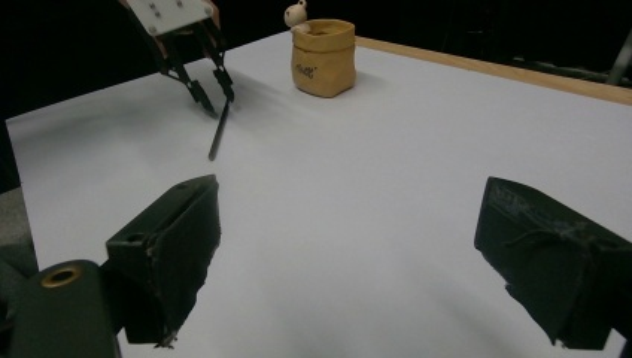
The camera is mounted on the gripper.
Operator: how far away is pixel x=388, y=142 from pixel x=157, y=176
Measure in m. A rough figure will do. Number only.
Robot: 0.22
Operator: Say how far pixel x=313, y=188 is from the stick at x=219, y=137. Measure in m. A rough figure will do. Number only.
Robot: 0.14
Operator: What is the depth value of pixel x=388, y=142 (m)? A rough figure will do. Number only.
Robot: 0.32
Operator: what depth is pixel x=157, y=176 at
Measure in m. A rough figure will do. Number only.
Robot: 0.31
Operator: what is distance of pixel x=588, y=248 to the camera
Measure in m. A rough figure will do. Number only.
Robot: 0.06
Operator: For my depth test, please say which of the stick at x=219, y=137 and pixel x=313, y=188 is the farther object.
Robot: stick at x=219, y=137
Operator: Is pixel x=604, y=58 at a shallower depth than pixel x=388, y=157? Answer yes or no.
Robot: no
